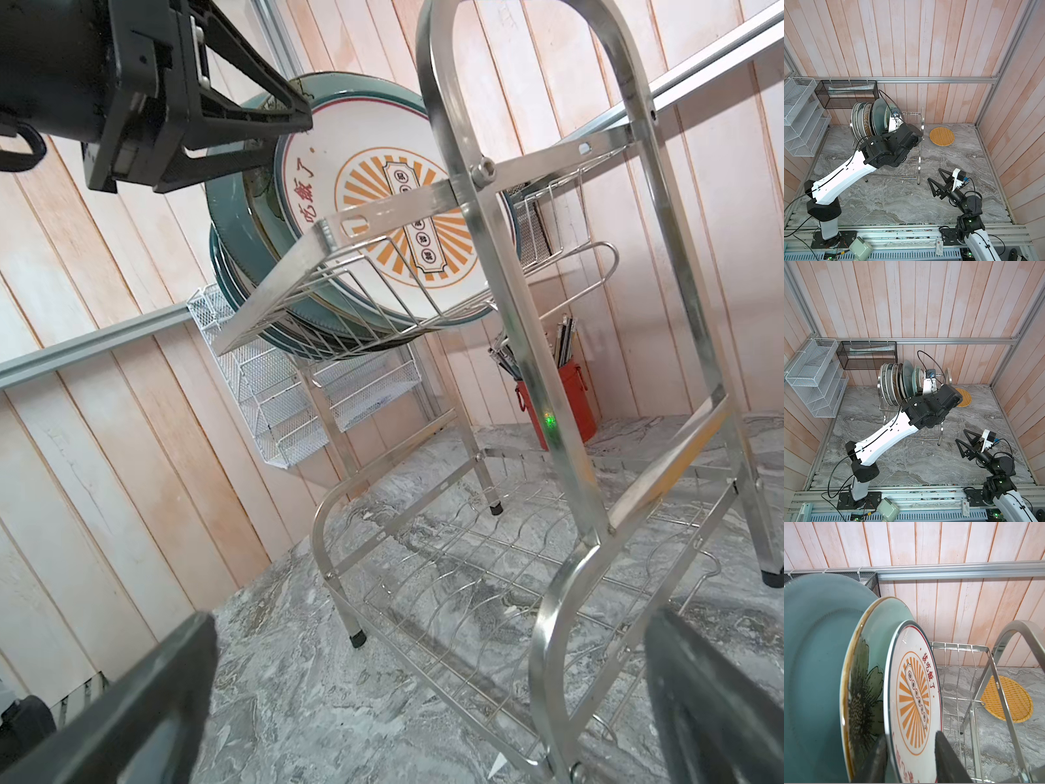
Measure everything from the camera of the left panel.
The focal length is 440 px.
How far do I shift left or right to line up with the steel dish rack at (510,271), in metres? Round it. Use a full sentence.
The side-to-side move that centers the gripper on the steel dish rack at (510,271) is 0.04 metres to the right.
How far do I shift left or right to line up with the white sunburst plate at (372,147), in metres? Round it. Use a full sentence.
The side-to-side move that centers the gripper on the white sunburst plate at (372,147) is 0.04 metres to the left.
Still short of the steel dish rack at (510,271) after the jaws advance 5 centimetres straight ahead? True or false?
true
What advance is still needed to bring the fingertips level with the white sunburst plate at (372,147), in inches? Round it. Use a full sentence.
Depth-wise, along the approach, the white sunburst plate at (372,147) lies in front of the fingers by 12 inches.
